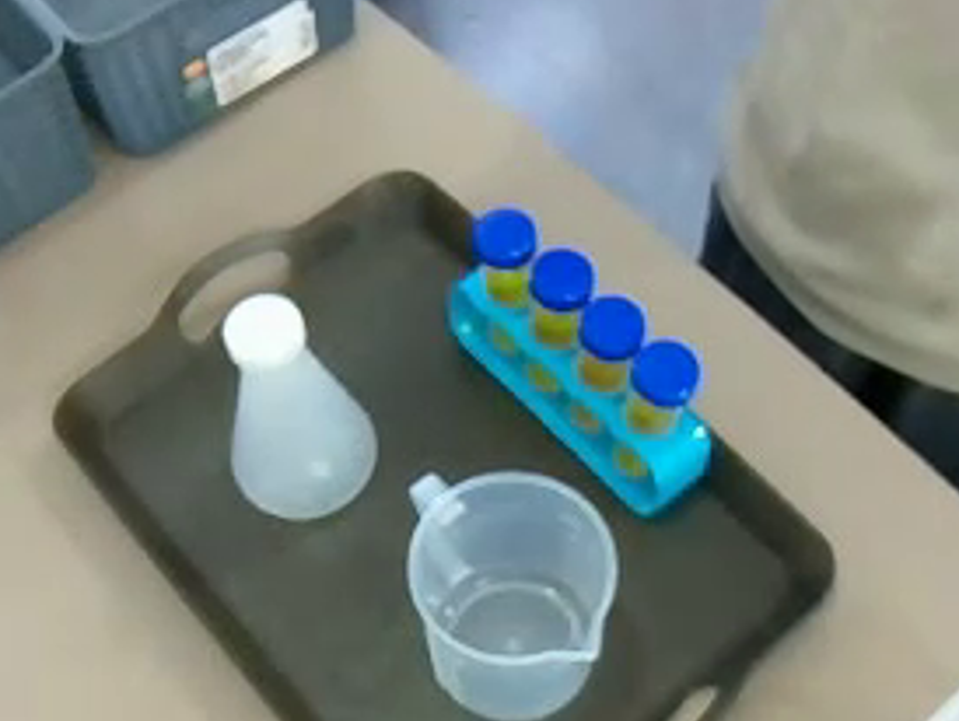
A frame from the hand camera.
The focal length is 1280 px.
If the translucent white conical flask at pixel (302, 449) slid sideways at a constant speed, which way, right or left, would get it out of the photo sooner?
left
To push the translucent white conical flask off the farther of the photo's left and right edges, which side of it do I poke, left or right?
left
